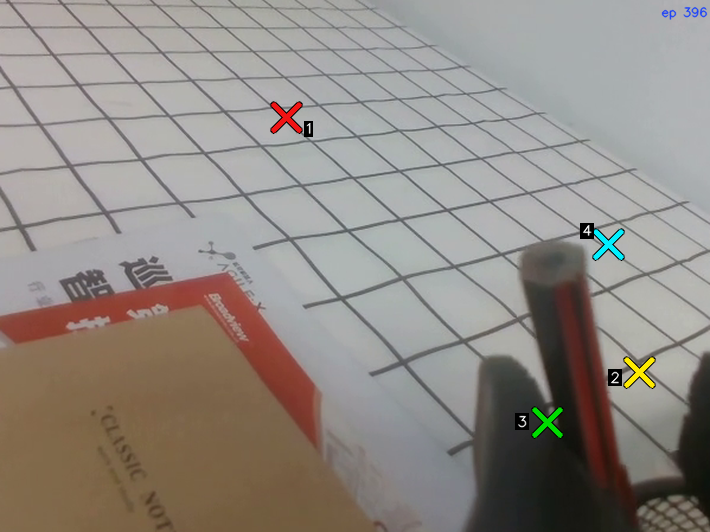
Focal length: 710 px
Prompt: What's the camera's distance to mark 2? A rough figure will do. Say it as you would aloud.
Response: Thirty-six centimetres

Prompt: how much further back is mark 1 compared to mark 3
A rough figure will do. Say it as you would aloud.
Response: Forty centimetres

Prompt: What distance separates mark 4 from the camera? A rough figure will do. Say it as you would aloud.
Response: Forty-six centimetres

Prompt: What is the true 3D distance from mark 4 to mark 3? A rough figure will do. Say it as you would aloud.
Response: Forty centimetres

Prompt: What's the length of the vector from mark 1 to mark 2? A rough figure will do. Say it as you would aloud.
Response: Twenty-eight centimetres

